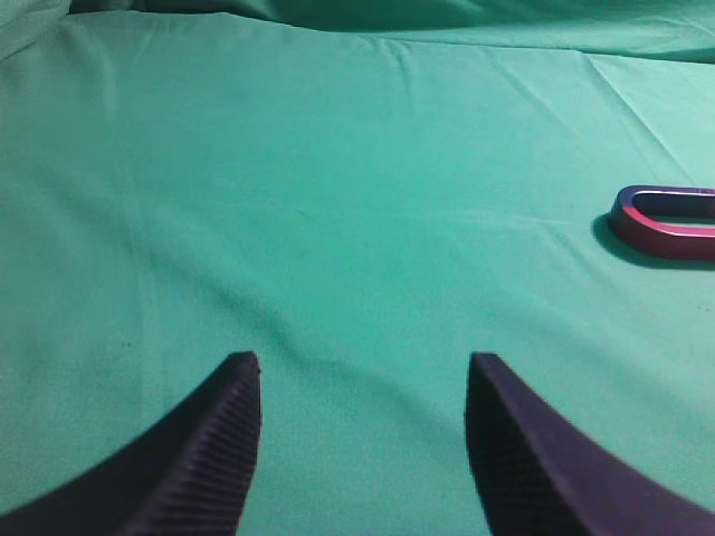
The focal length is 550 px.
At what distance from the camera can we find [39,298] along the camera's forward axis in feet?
0.87

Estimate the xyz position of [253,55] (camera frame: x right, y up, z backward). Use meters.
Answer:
(-0.097, 0.180, -0.512)

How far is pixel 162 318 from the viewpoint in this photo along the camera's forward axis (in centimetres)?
26.2

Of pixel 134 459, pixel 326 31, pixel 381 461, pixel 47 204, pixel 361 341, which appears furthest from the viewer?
pixel 326 31

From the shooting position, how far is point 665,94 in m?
0.52

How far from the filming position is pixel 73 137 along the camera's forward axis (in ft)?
1.23

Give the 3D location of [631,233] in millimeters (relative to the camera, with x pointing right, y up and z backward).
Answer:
(165, 10, -334)

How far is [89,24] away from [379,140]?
33.1 cm

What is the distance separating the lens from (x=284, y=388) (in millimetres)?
239

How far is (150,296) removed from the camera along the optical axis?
27.3 centimetres

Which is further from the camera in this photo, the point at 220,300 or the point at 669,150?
the point at 669,150

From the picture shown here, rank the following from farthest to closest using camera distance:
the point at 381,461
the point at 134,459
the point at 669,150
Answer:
the point at 669,150 → the point at 381,461 → the point at 134,459

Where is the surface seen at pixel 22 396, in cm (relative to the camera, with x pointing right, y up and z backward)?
(-13.5, -5.9, -22.4)

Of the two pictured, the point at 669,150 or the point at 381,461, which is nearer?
the point at 381,461

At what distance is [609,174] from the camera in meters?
0.40

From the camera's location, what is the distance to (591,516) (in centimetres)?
6.4

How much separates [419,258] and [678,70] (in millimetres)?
427

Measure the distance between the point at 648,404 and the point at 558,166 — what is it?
202 millimetres

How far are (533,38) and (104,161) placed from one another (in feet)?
1.49

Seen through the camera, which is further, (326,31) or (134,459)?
(326,31)

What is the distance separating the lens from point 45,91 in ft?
1.39

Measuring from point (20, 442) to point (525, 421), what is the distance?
0.20 metres

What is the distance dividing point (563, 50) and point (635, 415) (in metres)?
0.45
